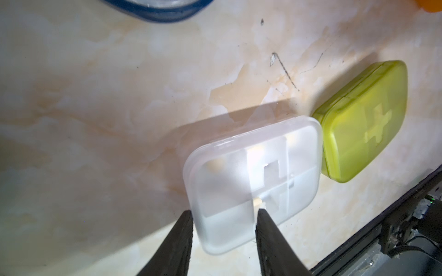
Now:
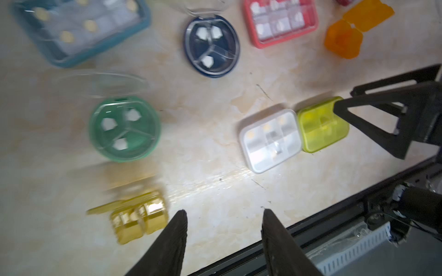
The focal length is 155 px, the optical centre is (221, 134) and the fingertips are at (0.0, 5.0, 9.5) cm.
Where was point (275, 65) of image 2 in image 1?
[315, 7]
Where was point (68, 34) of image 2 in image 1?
out of view
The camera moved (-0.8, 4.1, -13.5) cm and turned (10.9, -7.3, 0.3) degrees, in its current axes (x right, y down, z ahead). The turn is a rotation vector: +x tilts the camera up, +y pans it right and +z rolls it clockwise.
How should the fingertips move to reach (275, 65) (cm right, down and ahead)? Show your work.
Match in image 1: (315, 7)
Lens distortion: small
Corrected for the turn = (315, 7) rotated by (-10.9, 7.3, -0.3) degrees = (329, 42)
Disparity in x = 329 - 275 = 54 px
Pixels from centre = 329 - 221 = 108 px
Depth = (focal length * move right - pixels from centre * move ahead) / disparity = (155 * (-0.8) - 108 * (-13.5)) / 54 = (-124 - (-1458)) / 54 = 1334 / 54 = 24.7 cm
Right of the camera ≈ 8.6 cm
Down from the camera ≈ -10.4 cm
Offset = (right, down, depth) - fingertips = (8.6, -10.4, 24.7) - (0.0, 5.0, 9.5) = (8.6, -15.4, 15.2) cm
Between the fingers? no
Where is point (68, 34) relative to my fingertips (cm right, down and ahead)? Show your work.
Match in image 1: out of view, so can't triangulate
Depth by eye ≈ 16.2 cm
Right of the camera ≈ -16.1 cm
Down from the camera ≈ -9.9 cm
Offset = (right, down, depth) - fingertips = (-16.1, -9.9, 16.2) - (0.0, 5.0, 9.5) = (-16.1, -14.9, 6.7) cm
Between the fingers? no
